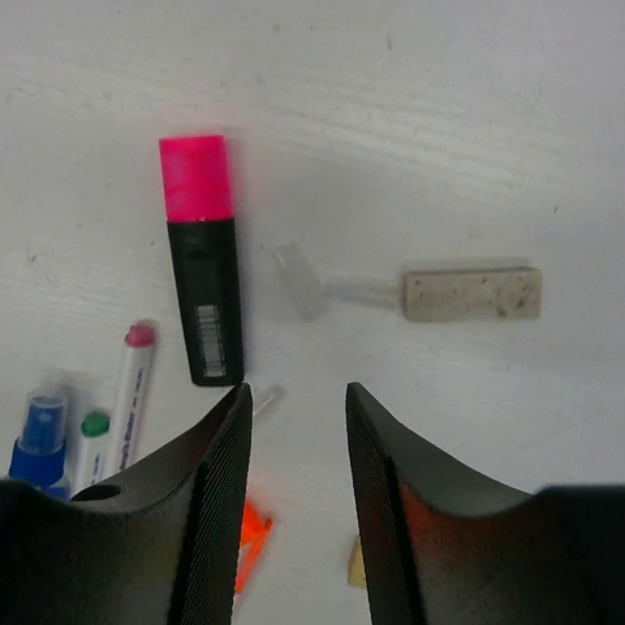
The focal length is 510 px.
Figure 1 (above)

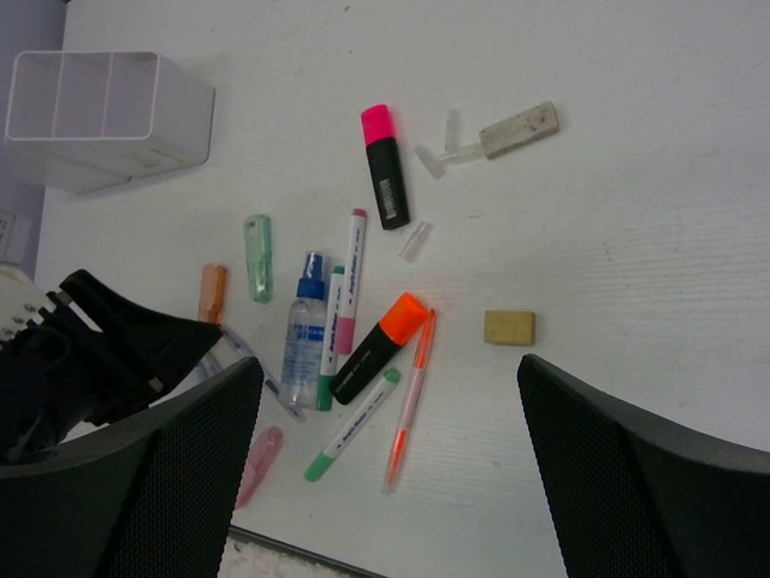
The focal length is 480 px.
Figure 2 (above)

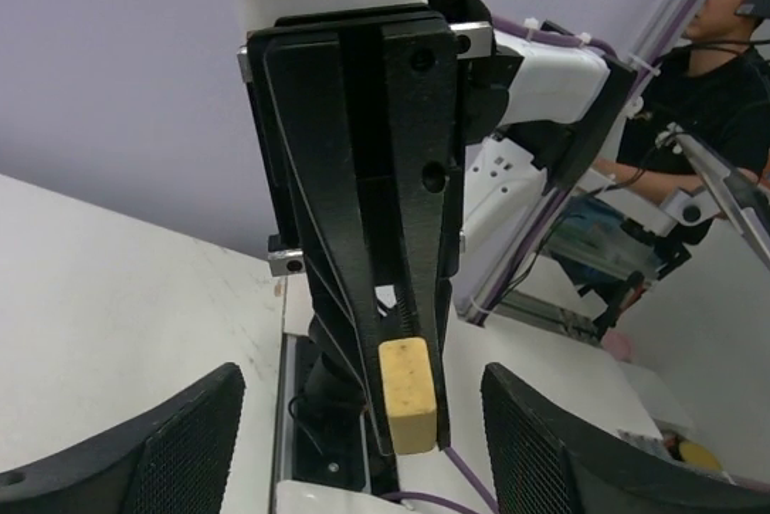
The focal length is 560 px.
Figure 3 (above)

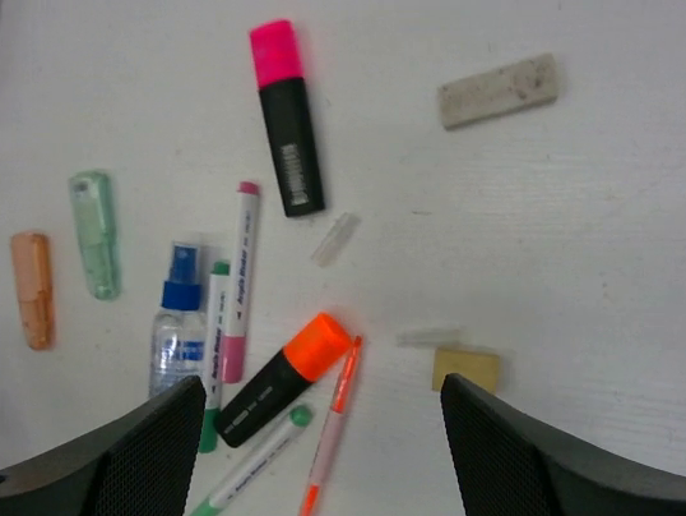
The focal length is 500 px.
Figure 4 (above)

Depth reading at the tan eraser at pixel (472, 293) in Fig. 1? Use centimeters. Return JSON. {"value_cm": 20.6}
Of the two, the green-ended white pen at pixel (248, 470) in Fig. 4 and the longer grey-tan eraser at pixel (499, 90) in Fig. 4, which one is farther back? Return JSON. {"value": "green-ended white pen"}
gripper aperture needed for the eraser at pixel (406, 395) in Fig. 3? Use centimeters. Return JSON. {"value_cm": 1.4}
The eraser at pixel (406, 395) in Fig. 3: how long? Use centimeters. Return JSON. {"value_cm": 3.3}
